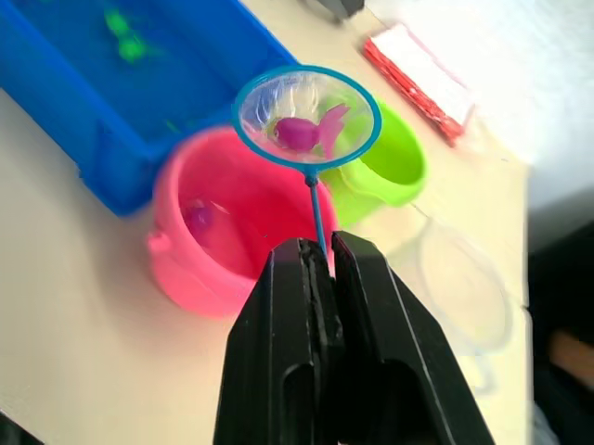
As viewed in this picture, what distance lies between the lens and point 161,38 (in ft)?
1.110

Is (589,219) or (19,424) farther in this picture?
(589,219)

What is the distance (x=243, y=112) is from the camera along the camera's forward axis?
17.5 cm

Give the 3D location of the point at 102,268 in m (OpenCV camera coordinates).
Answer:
(-0.125, 0.031, 0.231)

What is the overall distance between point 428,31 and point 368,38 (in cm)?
14.6

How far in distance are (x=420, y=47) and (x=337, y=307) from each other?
0.699 metres

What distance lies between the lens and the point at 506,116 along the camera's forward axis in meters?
0.669

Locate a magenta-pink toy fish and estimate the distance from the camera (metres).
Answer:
(308,132), 0.180 metres

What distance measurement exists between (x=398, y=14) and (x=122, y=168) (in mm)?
613

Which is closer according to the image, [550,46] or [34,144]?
[34,144]

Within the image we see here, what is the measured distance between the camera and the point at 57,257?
0.728 ft

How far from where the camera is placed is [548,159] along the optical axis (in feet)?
2.280

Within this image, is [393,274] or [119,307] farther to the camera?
[119,307]

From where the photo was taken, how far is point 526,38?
612 millimetres

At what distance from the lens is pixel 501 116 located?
0.669 metres

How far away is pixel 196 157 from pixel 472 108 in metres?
0.576

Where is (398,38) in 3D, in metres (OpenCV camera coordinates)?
(0.173, -0.312, 0.616)

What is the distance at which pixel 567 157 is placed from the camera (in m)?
0.681
